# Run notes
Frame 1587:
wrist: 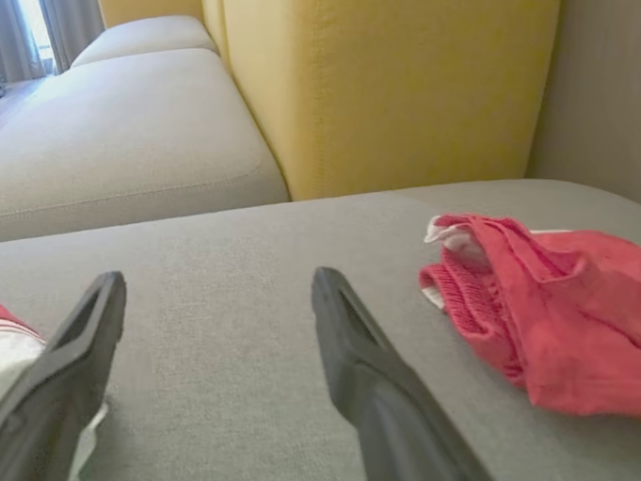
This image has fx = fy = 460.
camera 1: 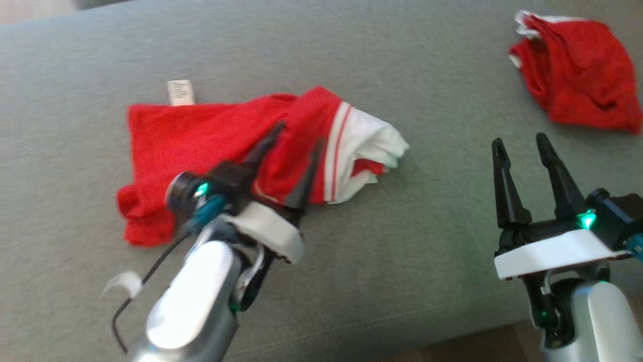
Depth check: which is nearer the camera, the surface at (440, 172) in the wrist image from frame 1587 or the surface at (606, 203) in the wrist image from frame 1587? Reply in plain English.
Closer: the surface at (606, 203) in the wrist image from frame 1587
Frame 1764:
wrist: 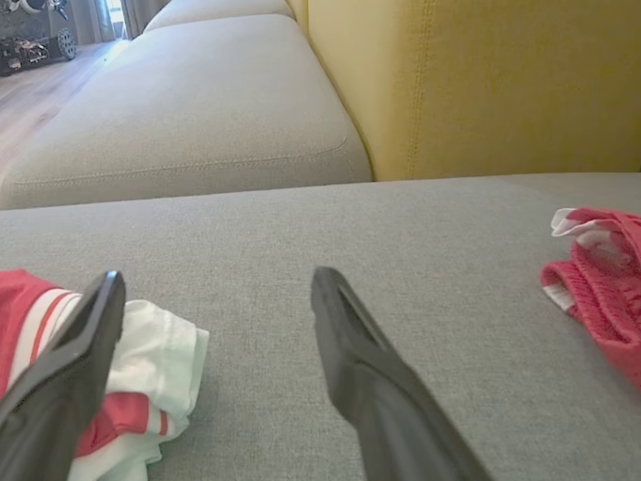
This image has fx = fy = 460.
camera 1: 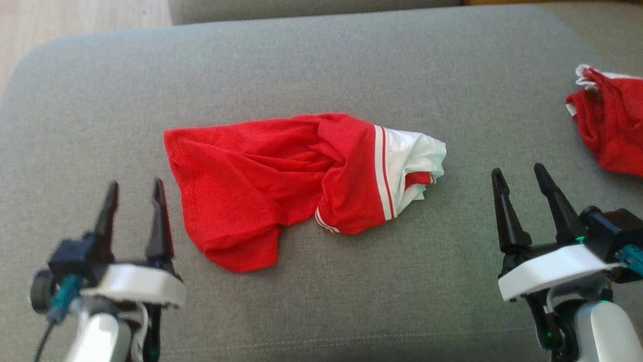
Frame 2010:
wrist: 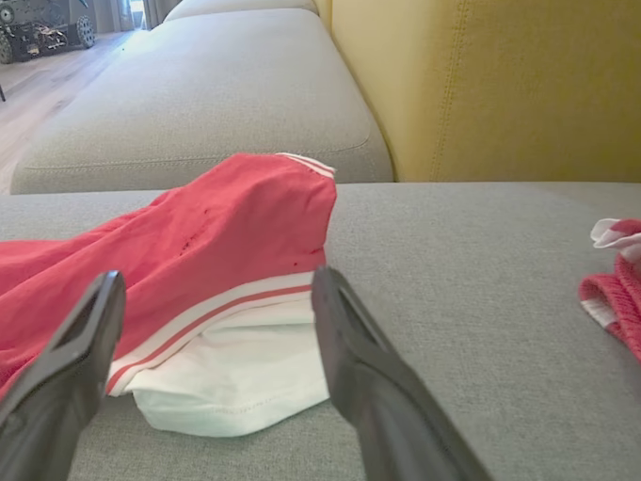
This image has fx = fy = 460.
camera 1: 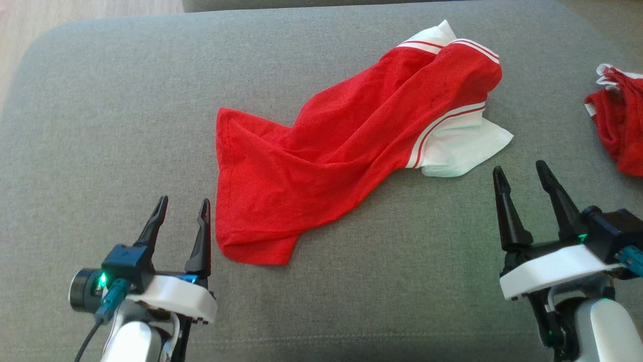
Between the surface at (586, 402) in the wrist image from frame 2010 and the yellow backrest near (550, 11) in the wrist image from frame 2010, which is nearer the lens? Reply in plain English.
The surface at (586, 402) in the wrist image from frame 2010 is closest.
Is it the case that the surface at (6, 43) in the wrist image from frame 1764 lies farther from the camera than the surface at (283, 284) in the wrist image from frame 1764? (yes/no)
Yes
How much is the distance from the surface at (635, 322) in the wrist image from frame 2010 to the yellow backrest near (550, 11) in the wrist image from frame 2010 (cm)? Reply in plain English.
35.9 cm or so.
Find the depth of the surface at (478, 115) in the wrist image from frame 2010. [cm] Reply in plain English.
Somewhere near 56.5 cm.
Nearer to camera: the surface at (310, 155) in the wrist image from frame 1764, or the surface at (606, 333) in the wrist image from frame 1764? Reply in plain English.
The surface at (606, 333) in the wrist image from frame 1764.
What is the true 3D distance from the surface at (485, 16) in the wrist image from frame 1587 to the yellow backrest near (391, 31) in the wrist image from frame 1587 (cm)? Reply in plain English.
10.5 cm
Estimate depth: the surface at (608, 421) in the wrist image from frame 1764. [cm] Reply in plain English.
25.3 cm or so.
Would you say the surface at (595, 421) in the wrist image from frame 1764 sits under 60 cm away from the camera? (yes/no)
Yes
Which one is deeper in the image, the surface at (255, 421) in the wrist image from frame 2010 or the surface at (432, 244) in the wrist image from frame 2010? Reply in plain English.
I think the surface at (432, 244) in the wrist image from frame 2010.
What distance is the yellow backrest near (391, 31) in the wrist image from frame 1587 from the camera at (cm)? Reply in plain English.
54.6 cm.
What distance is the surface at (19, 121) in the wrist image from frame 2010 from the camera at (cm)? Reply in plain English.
Approximately 175.2 cm.
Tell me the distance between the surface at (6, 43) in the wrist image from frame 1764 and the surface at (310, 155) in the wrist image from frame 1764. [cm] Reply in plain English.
Estimated: 318.0 cm.
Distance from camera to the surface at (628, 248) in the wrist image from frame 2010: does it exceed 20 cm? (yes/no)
Yes
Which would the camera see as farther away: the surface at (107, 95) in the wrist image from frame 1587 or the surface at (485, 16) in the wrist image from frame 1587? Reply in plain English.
The surface at (107, 95) in the wrist image from frame 1587 is further.
